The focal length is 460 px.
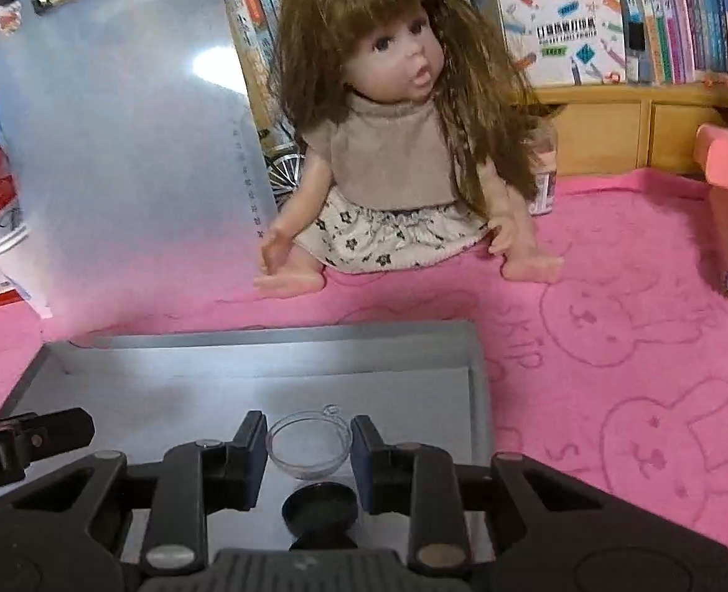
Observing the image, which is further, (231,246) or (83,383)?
(231,246)

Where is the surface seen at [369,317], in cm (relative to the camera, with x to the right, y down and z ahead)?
(0.4, 1.4, 30.3)

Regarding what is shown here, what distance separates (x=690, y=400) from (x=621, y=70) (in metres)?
0.290

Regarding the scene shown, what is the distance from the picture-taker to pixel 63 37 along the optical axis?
28.9 cm

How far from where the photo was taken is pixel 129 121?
1.061 ft

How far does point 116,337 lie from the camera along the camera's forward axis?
0.925 feet

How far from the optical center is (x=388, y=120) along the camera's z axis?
291 mm

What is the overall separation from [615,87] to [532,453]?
323 mm

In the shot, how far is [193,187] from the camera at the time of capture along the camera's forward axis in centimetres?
34.1

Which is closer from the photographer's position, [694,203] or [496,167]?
[496,167]

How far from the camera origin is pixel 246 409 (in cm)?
24.9

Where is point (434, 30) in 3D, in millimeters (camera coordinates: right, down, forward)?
(49, -168, 259)

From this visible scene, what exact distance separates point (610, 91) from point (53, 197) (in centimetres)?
49.3

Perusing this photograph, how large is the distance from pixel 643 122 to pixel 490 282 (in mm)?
232

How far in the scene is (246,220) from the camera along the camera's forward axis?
34.5 centimetres

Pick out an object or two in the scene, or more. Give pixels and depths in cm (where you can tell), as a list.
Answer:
- black round cap [319,506]: 19.0 cm
- clear round plastic cup [307,445]

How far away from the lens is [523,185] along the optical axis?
0.311m

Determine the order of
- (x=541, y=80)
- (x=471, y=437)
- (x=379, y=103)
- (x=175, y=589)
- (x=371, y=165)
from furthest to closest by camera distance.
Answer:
(x=541, y=80), (x=371, y=165), (x=379, y=103), (x=471, y=437), (x=175, y=589)
